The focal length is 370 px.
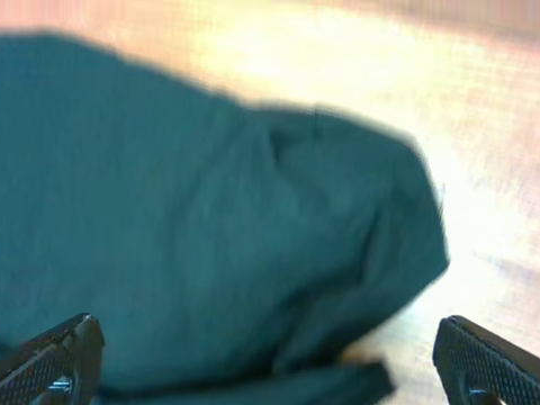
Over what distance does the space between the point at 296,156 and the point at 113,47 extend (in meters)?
0.197

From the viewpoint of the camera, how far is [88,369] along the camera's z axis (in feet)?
0.292

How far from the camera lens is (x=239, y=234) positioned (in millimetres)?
261

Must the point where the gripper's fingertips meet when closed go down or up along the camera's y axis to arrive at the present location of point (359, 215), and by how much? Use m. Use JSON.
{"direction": "up", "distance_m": 0.026}

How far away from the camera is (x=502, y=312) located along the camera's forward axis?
0.239m

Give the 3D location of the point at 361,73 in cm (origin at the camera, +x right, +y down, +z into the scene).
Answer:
(7.1, -10.0, 28.3)

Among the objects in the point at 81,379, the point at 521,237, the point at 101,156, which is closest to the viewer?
the point at 81,379

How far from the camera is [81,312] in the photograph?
0.274 m

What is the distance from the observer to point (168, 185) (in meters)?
0.277

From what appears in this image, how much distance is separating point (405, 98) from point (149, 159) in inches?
7.95

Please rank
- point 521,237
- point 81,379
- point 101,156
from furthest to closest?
point 101,156 → point 521,237 → point 81,379

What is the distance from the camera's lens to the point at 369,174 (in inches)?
10.07

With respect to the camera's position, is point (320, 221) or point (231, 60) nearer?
point (320, 221)

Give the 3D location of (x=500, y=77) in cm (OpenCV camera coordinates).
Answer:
(17.0, -9.3, 26.8)

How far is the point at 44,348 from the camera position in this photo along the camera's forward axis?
0.072m

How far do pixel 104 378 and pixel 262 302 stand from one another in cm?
12.9

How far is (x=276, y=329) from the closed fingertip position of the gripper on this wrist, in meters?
0.168

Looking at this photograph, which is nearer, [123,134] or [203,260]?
[203,260]

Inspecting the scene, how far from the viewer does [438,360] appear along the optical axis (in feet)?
0.313

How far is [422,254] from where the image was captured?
9.78 inches

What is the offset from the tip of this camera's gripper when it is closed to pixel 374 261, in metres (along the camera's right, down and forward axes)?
(0.071, 0.005, 0.152)

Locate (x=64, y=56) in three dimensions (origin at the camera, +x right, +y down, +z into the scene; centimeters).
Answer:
(-17.5, -12.4, 30.6)

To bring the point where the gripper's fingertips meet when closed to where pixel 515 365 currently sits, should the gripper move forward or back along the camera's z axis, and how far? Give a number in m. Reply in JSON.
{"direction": "back", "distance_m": 0.028}

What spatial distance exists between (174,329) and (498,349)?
0.742ft

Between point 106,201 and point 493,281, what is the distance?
0.935ft

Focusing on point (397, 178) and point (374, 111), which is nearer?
point (397, 178)

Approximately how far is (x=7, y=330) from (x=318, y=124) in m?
0.288
